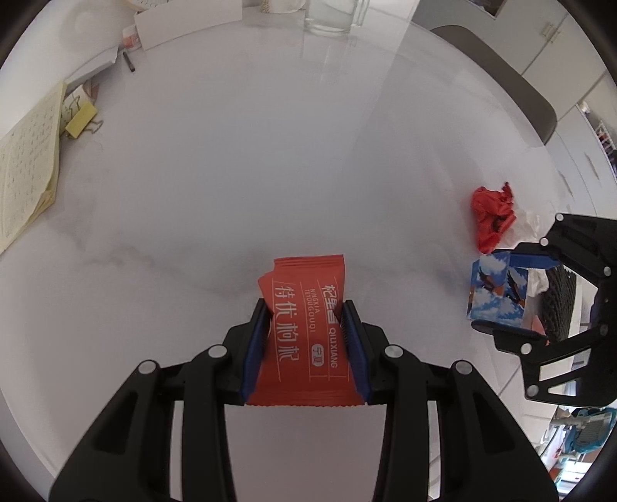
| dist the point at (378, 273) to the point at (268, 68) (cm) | 26.3 |
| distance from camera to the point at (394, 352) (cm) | 7.2 |
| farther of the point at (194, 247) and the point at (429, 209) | point at (429, 209) |
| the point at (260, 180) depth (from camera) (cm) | 17.8 |
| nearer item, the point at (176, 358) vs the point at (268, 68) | point at (176, 358) |
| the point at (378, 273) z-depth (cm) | 16.9 |
